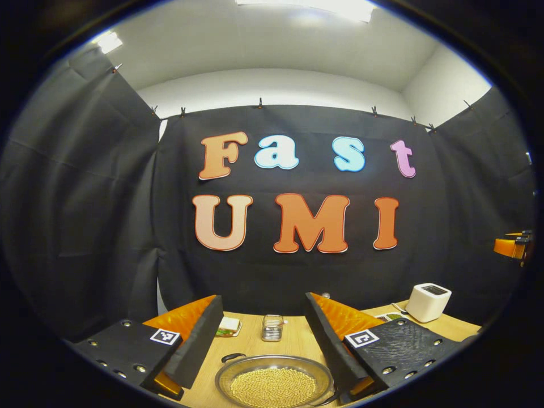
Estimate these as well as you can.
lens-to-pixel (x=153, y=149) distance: 88.2 cm
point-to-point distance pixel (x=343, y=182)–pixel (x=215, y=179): 63.9 cm
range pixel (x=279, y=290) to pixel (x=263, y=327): 27.9 cm
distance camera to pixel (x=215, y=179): 88.8 cm
